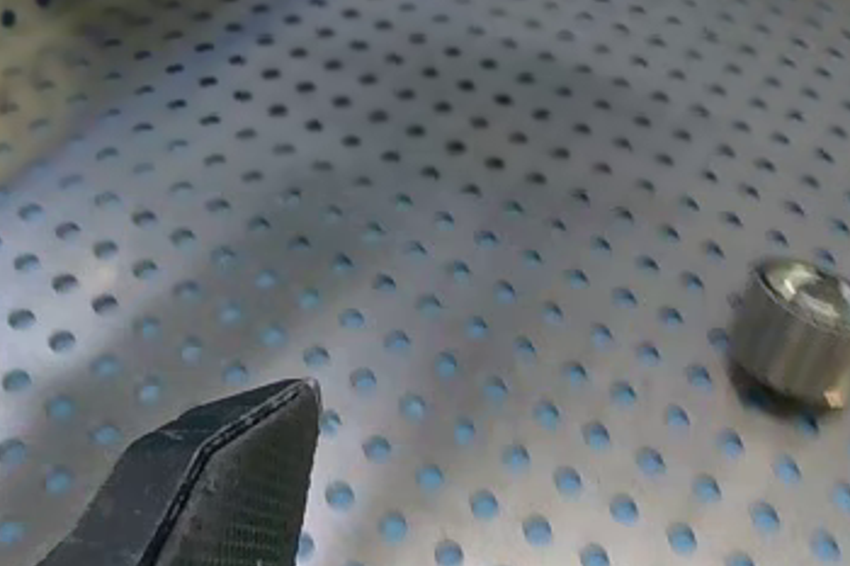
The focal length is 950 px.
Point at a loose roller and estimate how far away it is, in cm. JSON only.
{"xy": [807, 331], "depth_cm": 24.2}
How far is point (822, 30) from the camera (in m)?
0.369
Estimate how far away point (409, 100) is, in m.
0.326
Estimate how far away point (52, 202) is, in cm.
28.2
